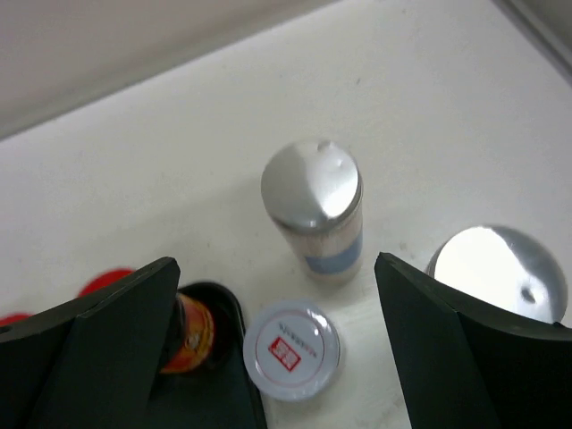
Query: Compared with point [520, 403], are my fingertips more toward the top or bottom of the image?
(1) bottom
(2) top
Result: 2
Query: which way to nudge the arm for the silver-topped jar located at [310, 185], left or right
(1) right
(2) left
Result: 1
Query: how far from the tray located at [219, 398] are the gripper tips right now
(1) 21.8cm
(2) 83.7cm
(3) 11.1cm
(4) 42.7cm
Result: 1
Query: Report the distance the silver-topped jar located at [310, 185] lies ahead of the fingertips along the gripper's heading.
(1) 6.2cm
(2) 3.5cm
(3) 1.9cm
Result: 1
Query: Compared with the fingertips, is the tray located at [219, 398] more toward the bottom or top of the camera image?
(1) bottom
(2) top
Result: 1
